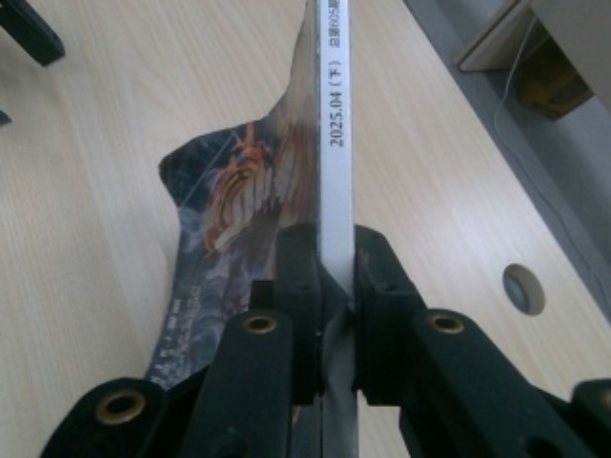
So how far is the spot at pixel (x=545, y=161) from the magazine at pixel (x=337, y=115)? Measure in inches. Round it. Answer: The distance is about 71 inches.
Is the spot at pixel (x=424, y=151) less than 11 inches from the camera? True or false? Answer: false
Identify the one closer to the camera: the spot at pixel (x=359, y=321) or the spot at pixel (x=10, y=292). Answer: The nearer one is the spot at pixel (x=359, y=321).
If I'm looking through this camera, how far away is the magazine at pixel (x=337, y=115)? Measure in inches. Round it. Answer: About 4 inches from the camera.
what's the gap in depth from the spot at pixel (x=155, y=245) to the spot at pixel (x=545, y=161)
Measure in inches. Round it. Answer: Around 54 inches, I think.
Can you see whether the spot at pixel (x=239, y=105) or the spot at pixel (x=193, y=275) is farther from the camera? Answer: Farther: the spot at pixel (x=239, y=105)
